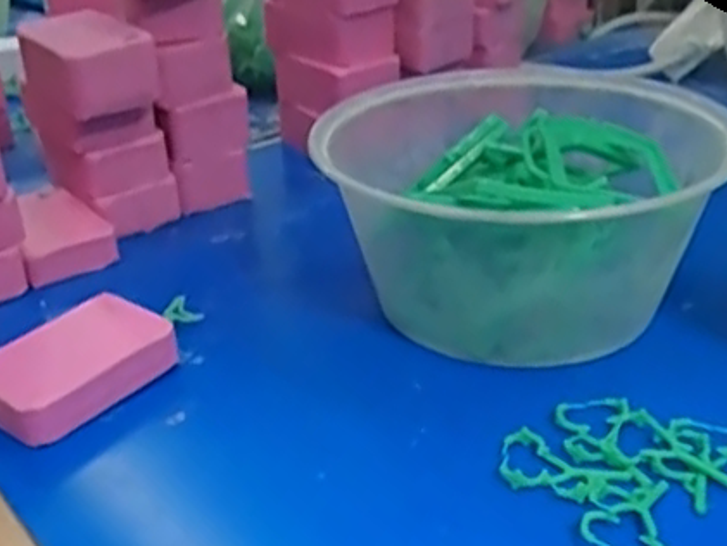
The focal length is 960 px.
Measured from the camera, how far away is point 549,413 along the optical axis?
0.34 meters

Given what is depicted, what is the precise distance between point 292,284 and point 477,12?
0.741 ft

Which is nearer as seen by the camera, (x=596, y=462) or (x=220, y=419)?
(x=596, y=462)

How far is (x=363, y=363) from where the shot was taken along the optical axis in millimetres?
380

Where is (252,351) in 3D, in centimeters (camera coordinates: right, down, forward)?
(-4.5, 3.2, 39.3)

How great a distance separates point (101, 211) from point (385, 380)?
189 mm

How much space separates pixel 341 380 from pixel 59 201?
0.21m

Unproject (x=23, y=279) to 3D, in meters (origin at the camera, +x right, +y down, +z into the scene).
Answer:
(-0.157, 0.003, 0.438)

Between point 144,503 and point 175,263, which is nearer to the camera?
point 144,503

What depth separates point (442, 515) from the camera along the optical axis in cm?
30.3

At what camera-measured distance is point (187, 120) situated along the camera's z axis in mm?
491

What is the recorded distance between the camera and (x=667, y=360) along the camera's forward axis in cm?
37.6

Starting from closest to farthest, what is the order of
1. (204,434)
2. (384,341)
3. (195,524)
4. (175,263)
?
(195,524) < (204,434) < (384,341) < (175,263)

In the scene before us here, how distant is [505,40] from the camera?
0.60 m

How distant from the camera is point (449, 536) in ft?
0.97

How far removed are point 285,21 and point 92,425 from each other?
298 mm

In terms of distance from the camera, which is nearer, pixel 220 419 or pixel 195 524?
pixel 195 524

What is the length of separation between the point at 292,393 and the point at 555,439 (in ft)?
0.33

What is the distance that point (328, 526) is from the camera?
0.30 metres

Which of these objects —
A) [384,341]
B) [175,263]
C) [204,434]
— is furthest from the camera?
[175,263]

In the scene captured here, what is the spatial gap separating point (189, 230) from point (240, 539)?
0.23 metres

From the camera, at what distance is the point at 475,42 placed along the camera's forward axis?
1.911 feet

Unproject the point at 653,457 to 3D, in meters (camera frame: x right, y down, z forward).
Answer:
(0.094, 0.060, 0.317)
